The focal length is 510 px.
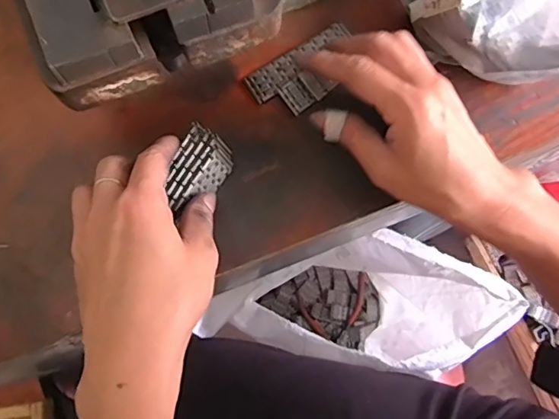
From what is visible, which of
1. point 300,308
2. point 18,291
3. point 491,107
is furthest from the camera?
point 300,308

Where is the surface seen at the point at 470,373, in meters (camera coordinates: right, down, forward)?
(0.377, 0.325, 1.012)

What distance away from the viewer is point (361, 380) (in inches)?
19.30

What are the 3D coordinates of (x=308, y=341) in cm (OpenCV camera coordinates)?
(3.1, 14.2, 54.7)

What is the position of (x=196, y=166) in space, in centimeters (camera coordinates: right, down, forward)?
(-5.0, -2.6, 31.0)

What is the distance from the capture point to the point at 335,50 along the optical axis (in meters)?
0.286

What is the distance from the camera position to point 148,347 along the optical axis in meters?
0.226

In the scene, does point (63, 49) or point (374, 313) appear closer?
point (63, 49)

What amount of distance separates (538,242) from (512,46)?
129 millimetres

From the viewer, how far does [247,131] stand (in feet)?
1.098

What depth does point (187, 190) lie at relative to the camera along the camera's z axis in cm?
30.7

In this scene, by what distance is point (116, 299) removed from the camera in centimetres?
22.9

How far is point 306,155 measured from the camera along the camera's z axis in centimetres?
33.3

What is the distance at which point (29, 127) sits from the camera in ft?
1.097

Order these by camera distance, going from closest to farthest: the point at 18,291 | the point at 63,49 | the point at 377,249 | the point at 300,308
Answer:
1. the point at 63,49
2. the point at 18,291
3. the point at 377,249
4. the point at 300,308

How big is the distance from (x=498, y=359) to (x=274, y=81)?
35.37 inches

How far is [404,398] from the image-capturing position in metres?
0.485

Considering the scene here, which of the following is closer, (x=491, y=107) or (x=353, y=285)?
(x=491, y=107)

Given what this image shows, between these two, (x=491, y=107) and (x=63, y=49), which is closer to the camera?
(x=63, y=49)

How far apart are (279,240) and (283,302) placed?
0.503 m

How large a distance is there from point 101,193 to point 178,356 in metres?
0.096

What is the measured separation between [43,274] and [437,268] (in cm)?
38.5
